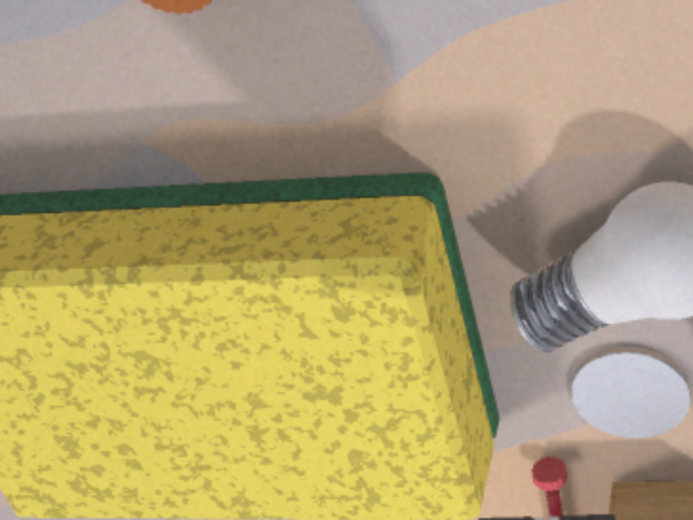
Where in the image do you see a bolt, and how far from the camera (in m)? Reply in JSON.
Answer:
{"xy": [551, 480], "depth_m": 0.252}

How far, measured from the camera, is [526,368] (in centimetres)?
24.3

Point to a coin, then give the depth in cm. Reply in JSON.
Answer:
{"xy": [631, 391], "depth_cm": 23.8}

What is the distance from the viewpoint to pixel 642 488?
0.830 ft

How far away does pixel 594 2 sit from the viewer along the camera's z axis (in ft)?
0.623

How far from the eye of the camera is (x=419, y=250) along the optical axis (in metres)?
0.204

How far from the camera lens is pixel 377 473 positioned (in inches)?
9.15

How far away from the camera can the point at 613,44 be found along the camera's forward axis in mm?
194

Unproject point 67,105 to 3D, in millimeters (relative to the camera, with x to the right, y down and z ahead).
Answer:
(-49, -27, 230)

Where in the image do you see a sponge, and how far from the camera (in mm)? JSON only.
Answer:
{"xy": [210, 349], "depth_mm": 222}

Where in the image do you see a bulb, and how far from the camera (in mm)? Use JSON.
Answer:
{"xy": [633, 267], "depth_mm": 195}

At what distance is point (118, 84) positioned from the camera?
0.735 ft

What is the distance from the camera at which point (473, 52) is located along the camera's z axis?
201 mm

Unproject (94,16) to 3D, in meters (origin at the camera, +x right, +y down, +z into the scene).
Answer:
(-0.042, -0.041, 0.216)
